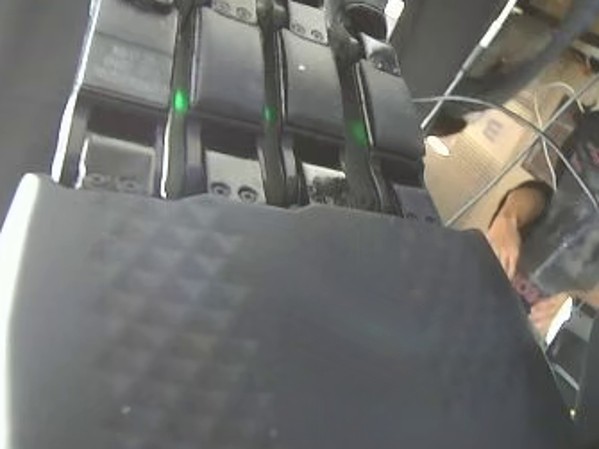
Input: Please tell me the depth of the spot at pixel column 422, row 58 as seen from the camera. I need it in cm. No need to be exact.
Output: It's roughly 99 cm from the lens.
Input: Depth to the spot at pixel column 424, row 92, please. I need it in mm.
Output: Roughly 1025 mm from the viewpoint.
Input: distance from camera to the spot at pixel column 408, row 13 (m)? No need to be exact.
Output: Its depth is about 0.95 m.
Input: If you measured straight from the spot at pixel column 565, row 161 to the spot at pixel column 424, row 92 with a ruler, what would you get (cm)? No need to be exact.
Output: Straight line: 55 cm.
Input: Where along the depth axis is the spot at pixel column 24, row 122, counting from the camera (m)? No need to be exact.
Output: Close to 0.87 m.
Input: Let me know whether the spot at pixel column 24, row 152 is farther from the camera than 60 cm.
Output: Yes.
